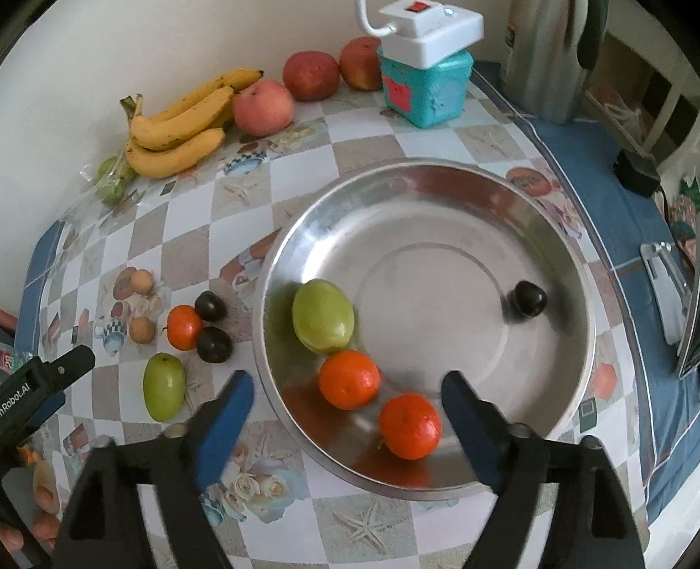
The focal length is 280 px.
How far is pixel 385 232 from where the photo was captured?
21.3 cm

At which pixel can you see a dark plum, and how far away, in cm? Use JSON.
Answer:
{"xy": [527, 298], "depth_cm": 16.1}

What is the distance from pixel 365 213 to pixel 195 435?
18.9cm

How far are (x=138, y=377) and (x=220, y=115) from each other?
0.304m

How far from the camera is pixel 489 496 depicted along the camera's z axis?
132 millimetres

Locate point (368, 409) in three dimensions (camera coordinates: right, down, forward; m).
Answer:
(0.012, 0.081, 0.168)

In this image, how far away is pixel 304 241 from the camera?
0.649 ft

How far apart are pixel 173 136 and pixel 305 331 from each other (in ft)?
0.953

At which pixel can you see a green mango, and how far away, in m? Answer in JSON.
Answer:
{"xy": [323, 315], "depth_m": 0.163}

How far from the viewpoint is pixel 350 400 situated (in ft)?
0.489

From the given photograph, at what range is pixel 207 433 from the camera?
0.219 feet

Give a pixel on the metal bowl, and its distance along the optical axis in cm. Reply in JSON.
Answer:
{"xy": [438, 186], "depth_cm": 20.6}

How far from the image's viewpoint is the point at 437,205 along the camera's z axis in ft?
0.696

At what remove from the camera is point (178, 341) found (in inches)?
7.06

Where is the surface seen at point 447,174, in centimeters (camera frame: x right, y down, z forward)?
(7.6, -8.6, 19.8)

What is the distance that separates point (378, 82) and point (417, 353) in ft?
1.036

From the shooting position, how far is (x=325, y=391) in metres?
0.154

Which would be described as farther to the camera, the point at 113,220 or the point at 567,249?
the point at 113,220

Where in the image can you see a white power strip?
(431, 24)

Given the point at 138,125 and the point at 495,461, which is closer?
the point at 495,461

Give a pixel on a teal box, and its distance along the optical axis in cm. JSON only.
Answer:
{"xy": [421, 86], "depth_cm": 20.7}
